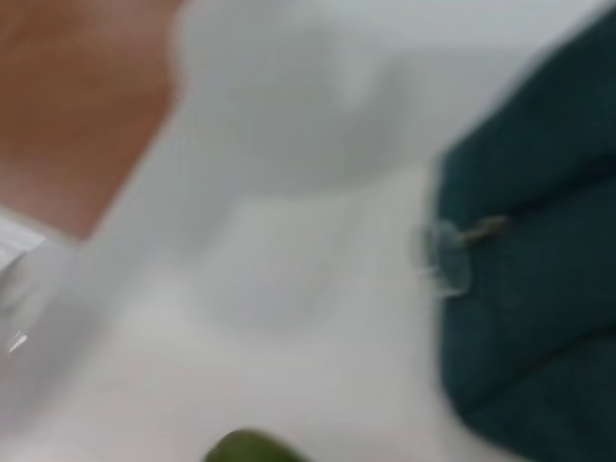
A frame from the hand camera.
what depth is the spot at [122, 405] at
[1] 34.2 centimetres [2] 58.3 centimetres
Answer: 1
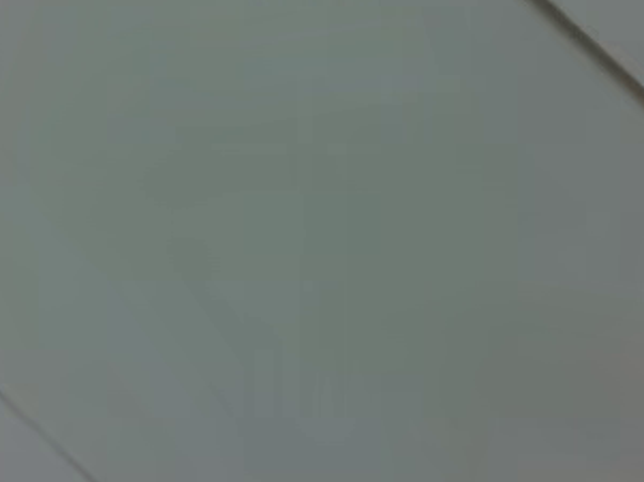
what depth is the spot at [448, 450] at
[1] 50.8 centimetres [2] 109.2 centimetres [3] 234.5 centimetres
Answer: 1
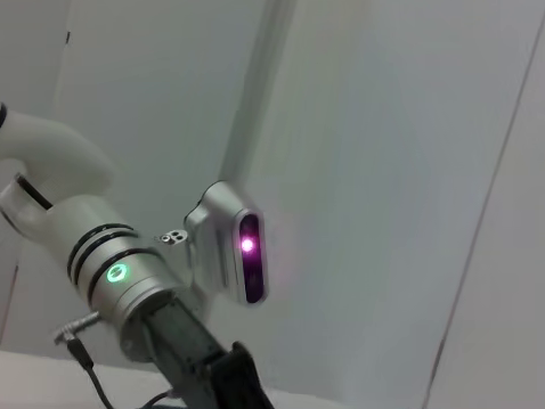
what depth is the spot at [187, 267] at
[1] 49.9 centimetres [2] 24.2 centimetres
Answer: 1
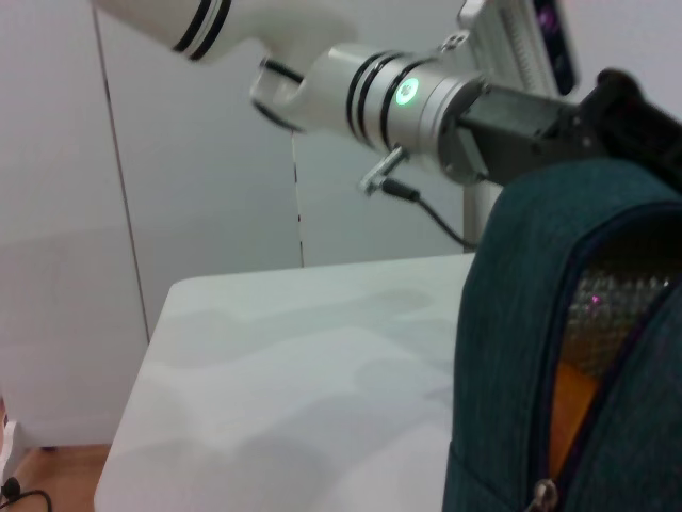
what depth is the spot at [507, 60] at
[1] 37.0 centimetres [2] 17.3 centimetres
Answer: 1
